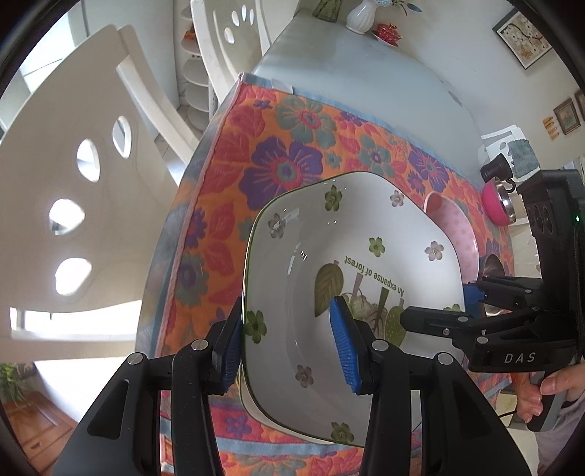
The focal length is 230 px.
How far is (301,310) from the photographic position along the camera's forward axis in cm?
12.3

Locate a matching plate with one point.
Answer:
[251, 405]

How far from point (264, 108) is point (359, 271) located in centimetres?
25.6

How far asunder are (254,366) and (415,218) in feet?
0.501

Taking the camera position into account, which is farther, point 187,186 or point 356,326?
point 187,186

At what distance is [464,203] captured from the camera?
1.167 feet

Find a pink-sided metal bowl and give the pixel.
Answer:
(497,204)

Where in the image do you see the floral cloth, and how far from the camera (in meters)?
(292,164), 0.261 meters

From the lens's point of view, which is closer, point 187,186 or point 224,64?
point 187,186

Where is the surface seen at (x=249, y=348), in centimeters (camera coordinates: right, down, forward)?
(-1.8, 4.6, 9.1)

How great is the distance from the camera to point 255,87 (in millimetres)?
286

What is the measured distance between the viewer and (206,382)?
0.061 metres

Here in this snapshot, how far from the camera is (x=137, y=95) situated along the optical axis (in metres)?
0.192

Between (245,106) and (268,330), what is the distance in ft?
0.946

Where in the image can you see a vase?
[360, 16]

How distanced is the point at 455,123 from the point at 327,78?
47.1 cm

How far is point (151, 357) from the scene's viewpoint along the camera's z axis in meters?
0.170

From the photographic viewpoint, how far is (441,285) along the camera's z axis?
162 mm

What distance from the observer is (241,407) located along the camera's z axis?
17.9 centimetres

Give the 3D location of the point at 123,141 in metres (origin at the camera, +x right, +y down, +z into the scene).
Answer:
(-0.211, -0.129, 0.203)

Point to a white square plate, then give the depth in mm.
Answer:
[365, 234], 153 mm

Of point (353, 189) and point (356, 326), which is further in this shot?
point (353, 189)
